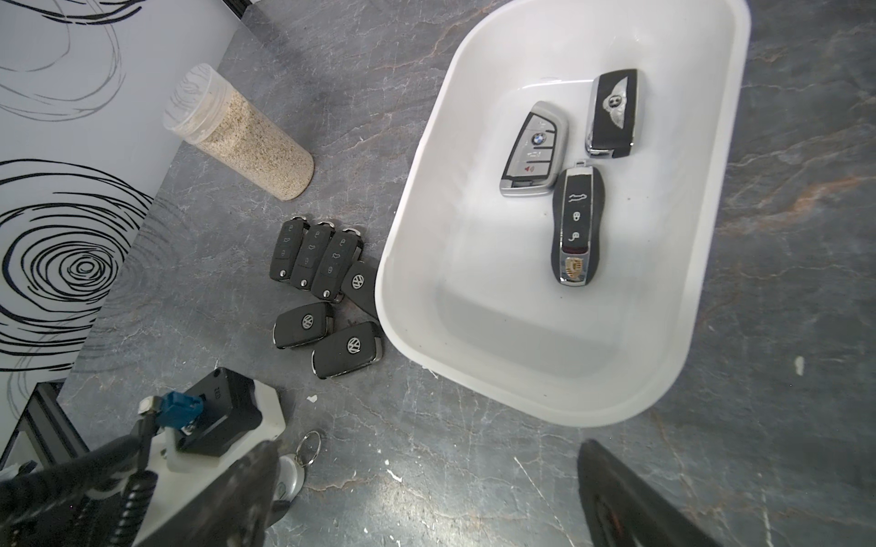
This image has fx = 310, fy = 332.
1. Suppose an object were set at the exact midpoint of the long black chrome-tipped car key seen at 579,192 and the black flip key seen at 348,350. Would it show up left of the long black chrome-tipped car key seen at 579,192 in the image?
yes
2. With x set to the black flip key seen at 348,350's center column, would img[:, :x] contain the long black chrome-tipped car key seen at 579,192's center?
no
